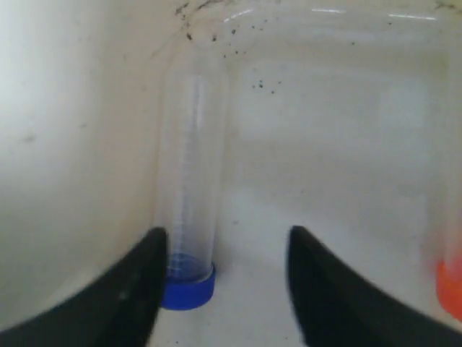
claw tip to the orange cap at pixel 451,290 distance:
3.6 inches.
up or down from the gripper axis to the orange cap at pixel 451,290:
Down.
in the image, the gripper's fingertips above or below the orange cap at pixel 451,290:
Above.
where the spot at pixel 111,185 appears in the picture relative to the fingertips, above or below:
Above.
